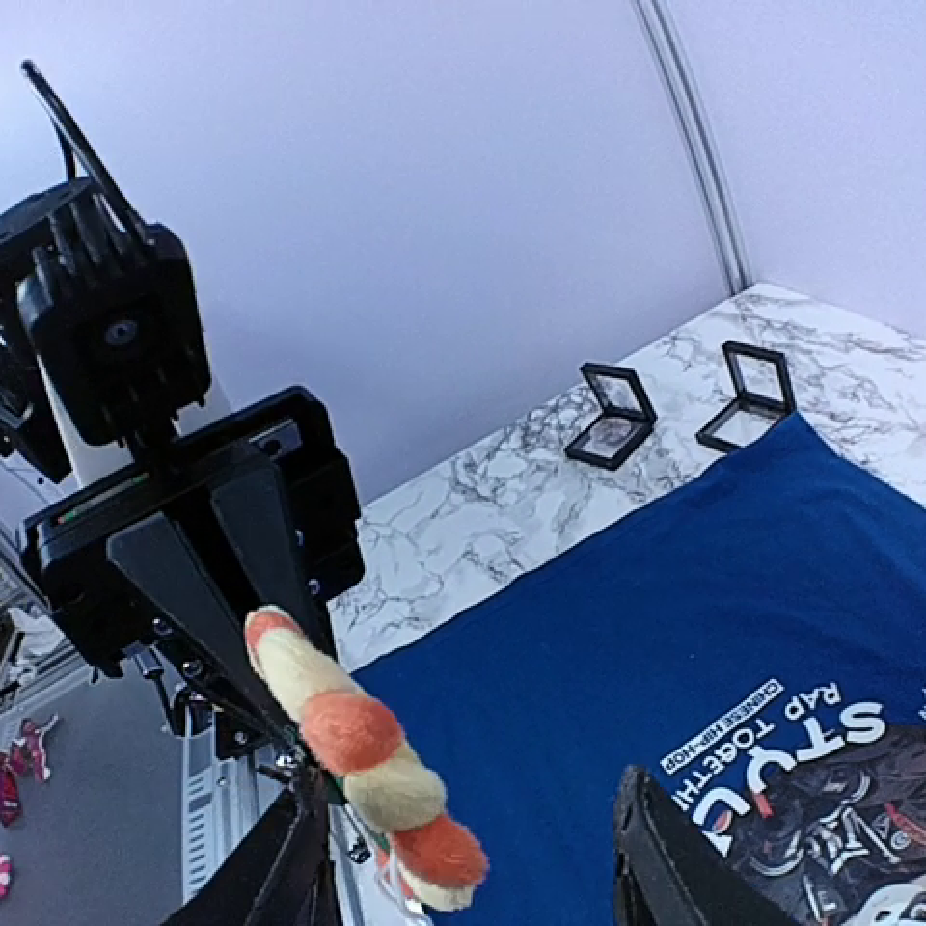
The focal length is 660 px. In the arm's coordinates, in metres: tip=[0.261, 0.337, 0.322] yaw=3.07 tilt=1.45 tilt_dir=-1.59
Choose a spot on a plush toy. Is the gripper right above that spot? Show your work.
Plush toy: at (354, 734)
Spot straight below the gripper: (468, 800)
Gap right in the image ~ -0.010 m
Gap up in the image ~ 0.004 m
Image right, in the arm's axes = (cos(yaw), sin(yaw)) = (cos(3.07), sin(3.07)) = (-0.997, 0.072)
Image up, in the arm's axes = (-sin(yaw), cos(yaw)) = (-0.072, -0.997)
Move = gap right * image right + gap up * image up = -0.010 * (-0.997, 0.072) + 0.004 * (-0.072, -0.997) = (0.010, -0.005) m
Goal = tip + move = (0.261, 0.337) + (0.010, -0.005) = (0.271, 0.332) m
Distance to move = sqrt(0.010**2 + (-0.005)**2) = 0.011 m
Lined up (within 0.02 m)? 0.011 < 0.02, so yes
